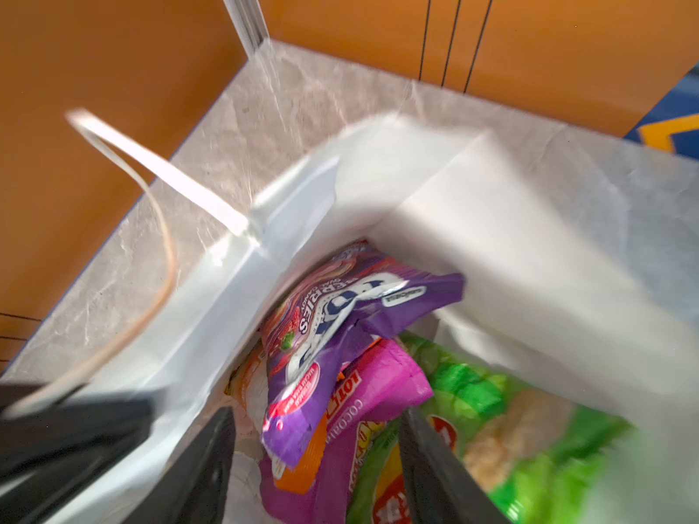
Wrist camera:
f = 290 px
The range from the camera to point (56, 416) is 6.5 cm.
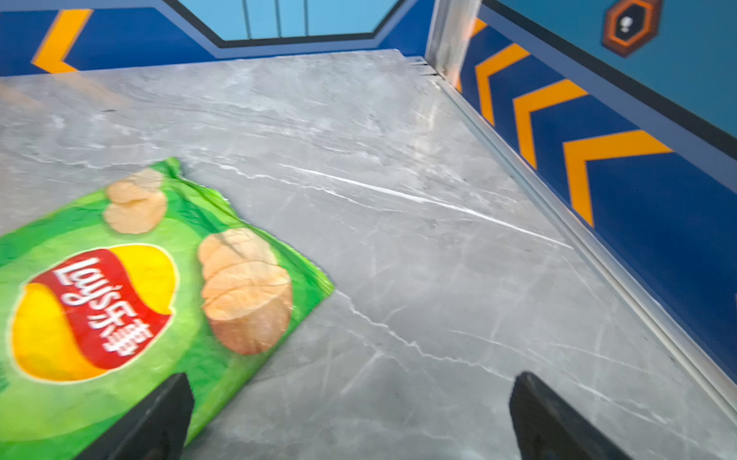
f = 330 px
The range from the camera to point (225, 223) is 21.4 cm.
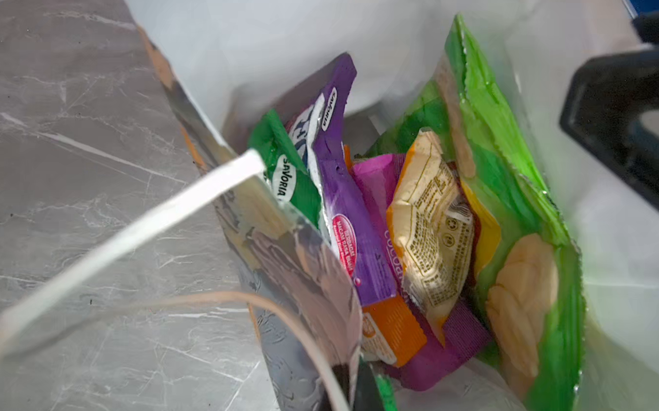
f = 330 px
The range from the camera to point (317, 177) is 15.6 cm.
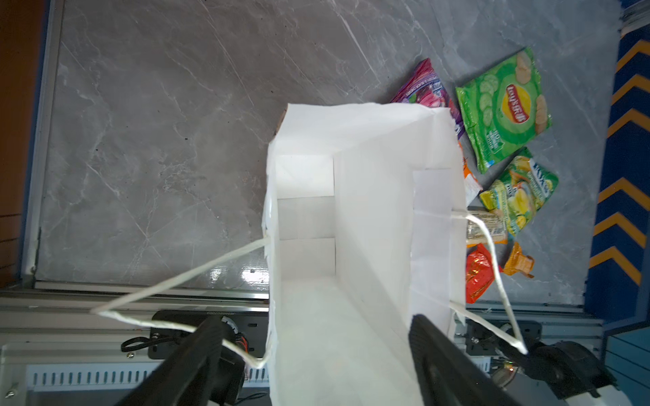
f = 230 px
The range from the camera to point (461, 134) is 46.1 cm.
